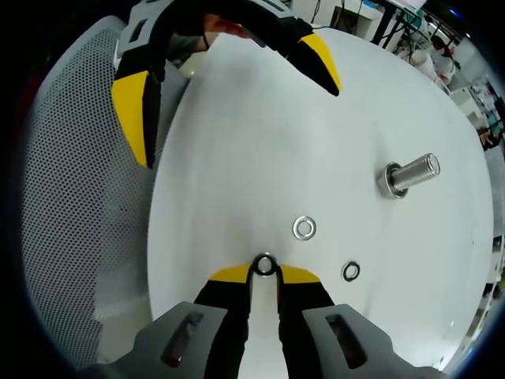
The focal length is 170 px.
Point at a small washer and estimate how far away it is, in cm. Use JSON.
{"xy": [302, 220], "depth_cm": 13.2}
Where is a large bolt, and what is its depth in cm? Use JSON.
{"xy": [395, 181], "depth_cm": 11.5}
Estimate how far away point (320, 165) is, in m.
0.141
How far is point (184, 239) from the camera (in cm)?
13.1
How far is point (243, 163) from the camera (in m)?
0.143
